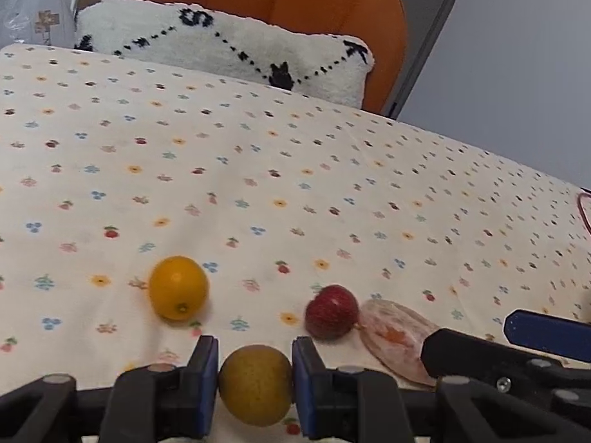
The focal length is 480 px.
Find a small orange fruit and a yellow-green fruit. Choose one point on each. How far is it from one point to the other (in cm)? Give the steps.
Small orange fruit: pixel (179, 285), depth ~ 18.5 cm
Yellow-green fruit: pixel (255, 381), depth ~ 13.1 cm
Offset across the image ~ 3.7 cm
Depth offset = 18.5 - 13.1 = 5.4 cm
Distance = sqrt(offset across the image**2 + depth offset**2) = sqrt(3.7**2 + 5.4**2) = 6.5 cm
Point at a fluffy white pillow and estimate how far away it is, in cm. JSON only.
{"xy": [329, 67], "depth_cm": 73.3}
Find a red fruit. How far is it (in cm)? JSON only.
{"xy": [329, 317], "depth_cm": 20.4}
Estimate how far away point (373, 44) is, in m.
0.775
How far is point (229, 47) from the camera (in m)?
0.650
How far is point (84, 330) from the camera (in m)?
0.175
